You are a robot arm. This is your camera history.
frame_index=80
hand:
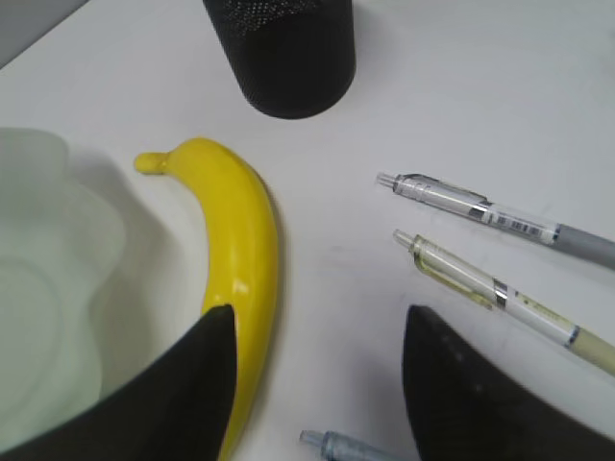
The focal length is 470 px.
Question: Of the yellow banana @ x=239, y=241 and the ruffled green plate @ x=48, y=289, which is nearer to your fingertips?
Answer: The yellow banana.

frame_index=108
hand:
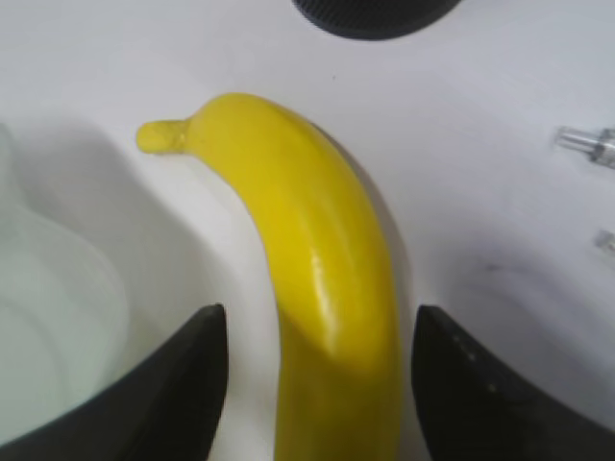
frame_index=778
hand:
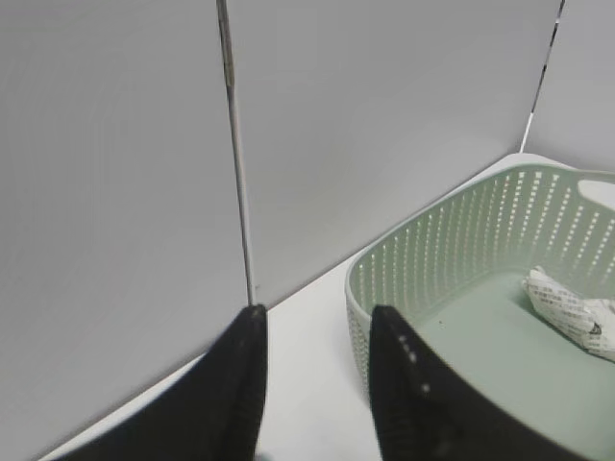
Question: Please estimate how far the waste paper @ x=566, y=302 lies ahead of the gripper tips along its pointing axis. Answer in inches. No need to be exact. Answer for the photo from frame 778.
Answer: 10 in.

